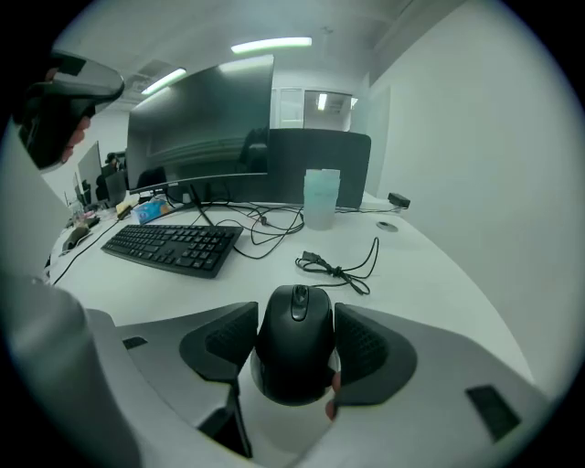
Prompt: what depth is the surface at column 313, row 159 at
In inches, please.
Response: 17.7

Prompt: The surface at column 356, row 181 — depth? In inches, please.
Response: 18.7

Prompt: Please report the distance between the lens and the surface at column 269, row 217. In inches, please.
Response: 18.0

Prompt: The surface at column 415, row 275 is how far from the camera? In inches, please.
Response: 9.5

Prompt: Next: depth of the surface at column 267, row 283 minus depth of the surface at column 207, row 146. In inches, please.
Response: -4.6

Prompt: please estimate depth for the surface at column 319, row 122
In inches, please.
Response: 106.4

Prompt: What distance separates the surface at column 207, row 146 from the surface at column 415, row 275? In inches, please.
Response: 26.3

